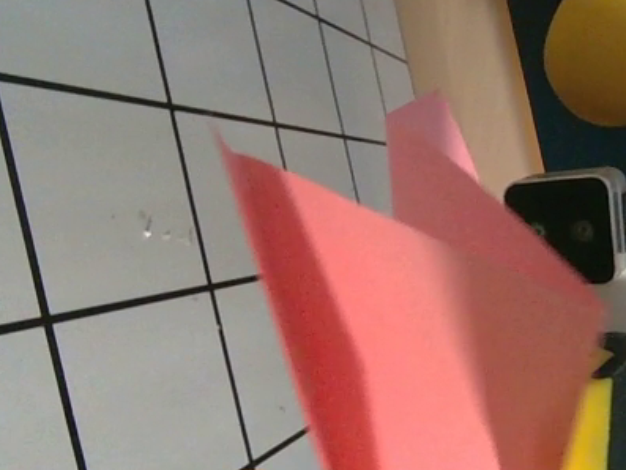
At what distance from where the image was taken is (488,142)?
2.366ft

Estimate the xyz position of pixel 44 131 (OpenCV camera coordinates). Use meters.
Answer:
(-0.113, -0.043, 0.281)

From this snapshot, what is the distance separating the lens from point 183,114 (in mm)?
359

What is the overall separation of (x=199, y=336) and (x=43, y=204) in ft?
0.335

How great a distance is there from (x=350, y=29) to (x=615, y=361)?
0.470 metres

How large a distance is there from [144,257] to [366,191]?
0.264 metres

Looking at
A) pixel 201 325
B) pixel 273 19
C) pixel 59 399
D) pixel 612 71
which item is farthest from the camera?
pixel 612 71

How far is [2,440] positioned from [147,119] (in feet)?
0.558

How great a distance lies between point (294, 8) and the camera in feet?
1.639

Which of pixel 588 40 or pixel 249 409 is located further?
pixel 588 40

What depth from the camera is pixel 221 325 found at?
0.346m

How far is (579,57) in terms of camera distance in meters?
0.670

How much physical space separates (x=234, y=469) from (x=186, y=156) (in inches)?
6.69

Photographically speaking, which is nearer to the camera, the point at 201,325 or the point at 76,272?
the point at 76,272

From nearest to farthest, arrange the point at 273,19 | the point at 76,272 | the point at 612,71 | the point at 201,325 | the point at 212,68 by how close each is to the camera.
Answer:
the point at 76,272 < the point at 201,325 < the point at 212,68 < the point at 273,19 < the point at 612,71

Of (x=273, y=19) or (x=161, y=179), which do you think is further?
(x=273, y=19)

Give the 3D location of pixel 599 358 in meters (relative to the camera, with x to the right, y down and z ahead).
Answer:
(0.087, 0.038, 0.179)

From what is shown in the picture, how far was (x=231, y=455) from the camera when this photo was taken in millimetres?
329

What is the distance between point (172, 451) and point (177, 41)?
223 mm

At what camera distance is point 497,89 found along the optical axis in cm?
71.4

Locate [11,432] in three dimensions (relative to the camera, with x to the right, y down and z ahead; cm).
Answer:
(-11.0, 7.3, 23.7)

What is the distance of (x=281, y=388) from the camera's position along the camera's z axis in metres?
0.378

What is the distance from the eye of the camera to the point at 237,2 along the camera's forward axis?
430 millimetres
